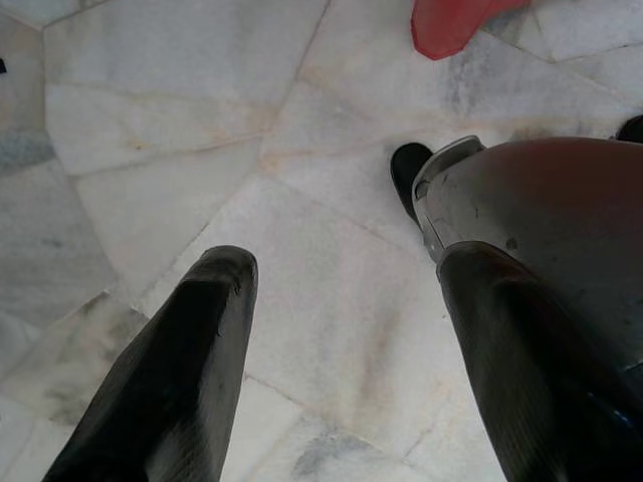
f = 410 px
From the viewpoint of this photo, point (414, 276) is 61.9cm away.
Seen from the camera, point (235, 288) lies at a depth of 7.9cm.
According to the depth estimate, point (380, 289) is 62.9cm from the camera.
